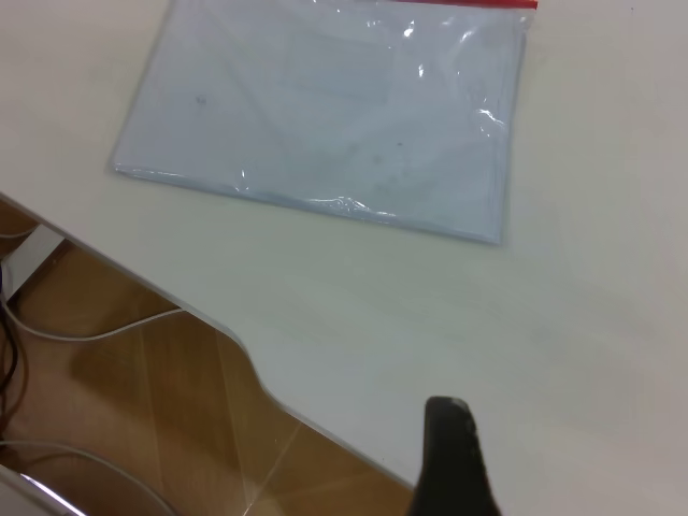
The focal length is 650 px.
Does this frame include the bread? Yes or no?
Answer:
no
Say how far the point at (135, 462) is from the bag @ (334, 109).
Answer:
~88.1 centimetres
